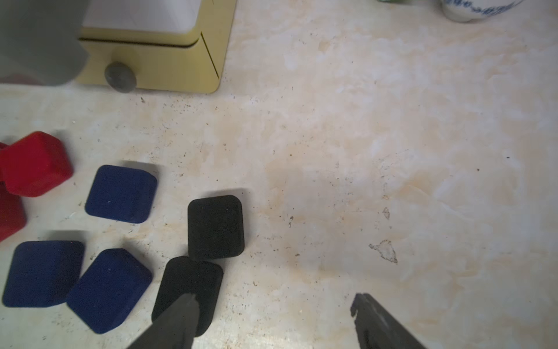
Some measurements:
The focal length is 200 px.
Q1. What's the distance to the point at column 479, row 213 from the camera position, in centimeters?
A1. About 20.4 centimeters.

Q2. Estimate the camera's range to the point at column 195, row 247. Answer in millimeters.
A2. About 191 millimeters.

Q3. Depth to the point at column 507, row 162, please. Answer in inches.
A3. About 8.4 inches.

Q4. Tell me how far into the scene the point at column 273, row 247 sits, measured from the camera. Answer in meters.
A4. About 0.206 meters.

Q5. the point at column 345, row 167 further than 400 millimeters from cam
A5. No.

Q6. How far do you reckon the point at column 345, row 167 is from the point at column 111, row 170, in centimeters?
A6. About 25.6 centimeters.

